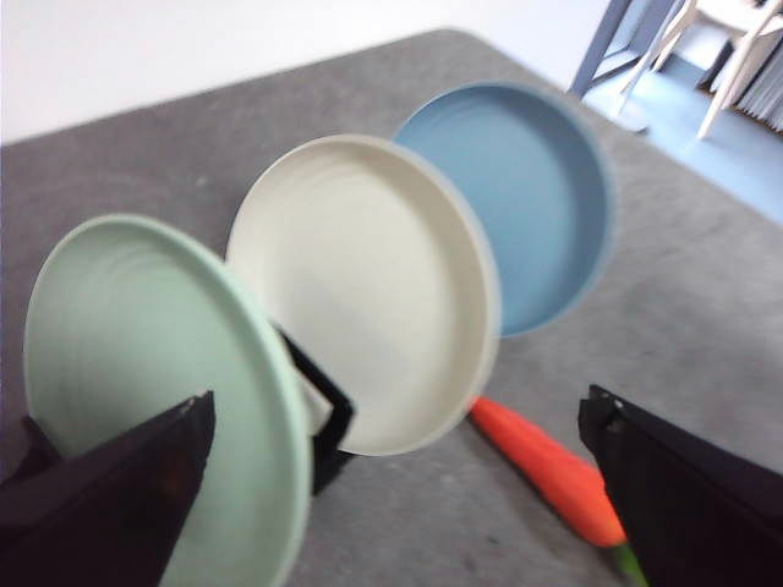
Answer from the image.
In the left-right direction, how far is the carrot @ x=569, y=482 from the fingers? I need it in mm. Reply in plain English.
Roughly 116 millimeters to the right for the carrot @ x=569, y=482.
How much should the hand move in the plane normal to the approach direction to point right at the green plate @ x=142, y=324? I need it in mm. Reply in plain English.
To center the green plate @ x=142, y=324 on the tool axis, the gripper moves 128 millimeters to the left and 40 millimeters down.
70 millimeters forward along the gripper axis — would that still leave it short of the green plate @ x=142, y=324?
Yes.
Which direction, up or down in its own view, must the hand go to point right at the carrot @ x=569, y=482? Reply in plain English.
Down, toward the carrot @ x=569, y=482.
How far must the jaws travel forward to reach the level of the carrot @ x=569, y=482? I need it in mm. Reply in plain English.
Roughly 199 millimeters ahead of the tips.
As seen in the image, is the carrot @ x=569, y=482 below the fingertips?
Yes.
